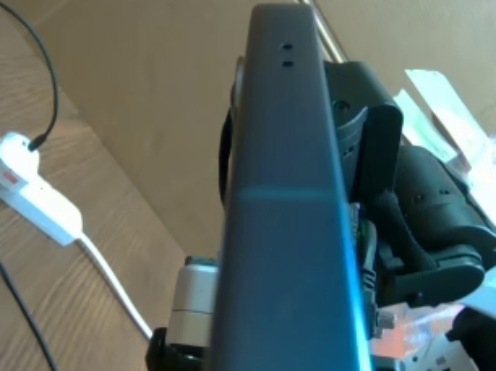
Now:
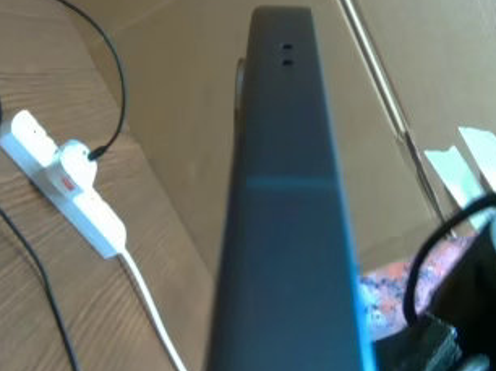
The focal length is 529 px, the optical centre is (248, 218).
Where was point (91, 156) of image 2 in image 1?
[32, 146]
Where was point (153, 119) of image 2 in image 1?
[100, 99]
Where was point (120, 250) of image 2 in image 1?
[78, 235]
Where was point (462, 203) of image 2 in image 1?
[418, 145]
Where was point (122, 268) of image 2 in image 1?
[83, 252]
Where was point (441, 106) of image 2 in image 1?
[385, 50]
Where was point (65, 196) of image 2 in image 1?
[10, 190]
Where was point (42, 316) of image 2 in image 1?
[1, 311]
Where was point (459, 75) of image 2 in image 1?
[400, 17]
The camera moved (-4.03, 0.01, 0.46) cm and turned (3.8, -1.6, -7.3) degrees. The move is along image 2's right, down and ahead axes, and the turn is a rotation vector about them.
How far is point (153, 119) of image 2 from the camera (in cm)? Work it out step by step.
Match in image 1: (100, 99)
Lens distortion: small
Corrected for the turn = (100, 99) rotated by (-3.8, 1.6, 7.3) degrees = (131, 120)
Parallax in x = 131 − 153 = -22 px
Pixels from centre = 131 − 248 = -117 px
Depth = (focal length × move right − pixels from centre × move ahead) ÷ parallax = (529 × (-4.03) − (-117) × 0.46) ÷ (-22) = (-2131.87 − (-53.82)) ÷ (-22) = -2078.05 ÷ (-22) = 94.5 cm
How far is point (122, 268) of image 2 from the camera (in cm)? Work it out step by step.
Match in image 1: (83, 252)
Lens distortion: small
Corrected for the turn = (83, 252) rotated by (-3.8, 1.6, 7.3) degrees = (93, 267)
Parallax in x = 93 − 122 = -29 px
Pixels from centre = 93 − 248 = -155 px
Depth = (focal length × move right − pixels from centre × move ahead) ÷ parallax = (529 × (-4.03) − (-155) × 0.46) ÷ (-29) = (-2131.87 − (-71.3)) ÷ (-29) = -2060.57 ÷ (-29) = 71.1 cm
